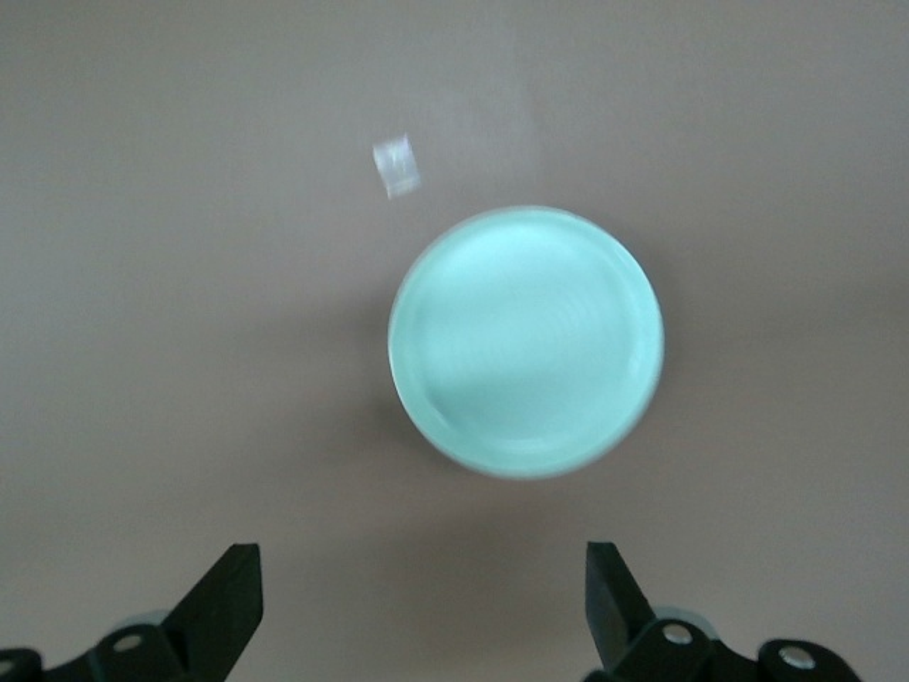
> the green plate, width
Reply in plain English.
18.3 centimetres or so.
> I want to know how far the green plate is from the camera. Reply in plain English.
About 36.7 centimetres from the camera.
